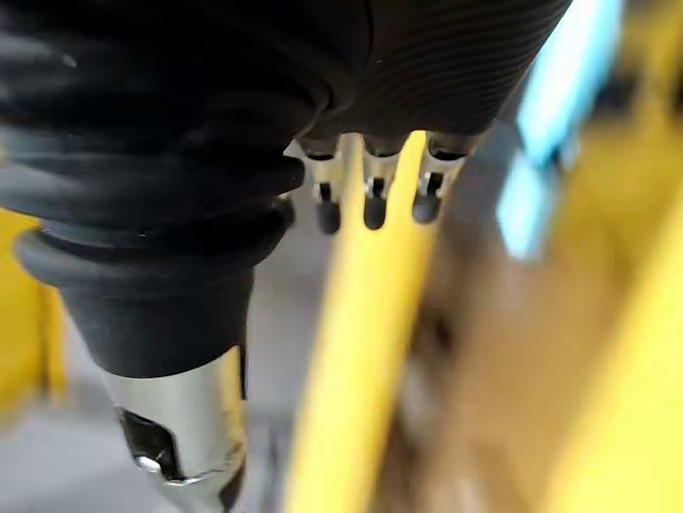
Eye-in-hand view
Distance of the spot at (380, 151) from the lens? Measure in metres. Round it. roughly 0.13 m
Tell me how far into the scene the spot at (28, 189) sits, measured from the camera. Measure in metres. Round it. roughly 0.05 m
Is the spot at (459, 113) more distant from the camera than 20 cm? nope
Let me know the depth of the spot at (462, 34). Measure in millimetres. roughly 64 mm
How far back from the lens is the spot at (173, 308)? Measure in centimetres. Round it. roughly 6 cm
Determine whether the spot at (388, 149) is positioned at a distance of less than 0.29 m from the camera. yep
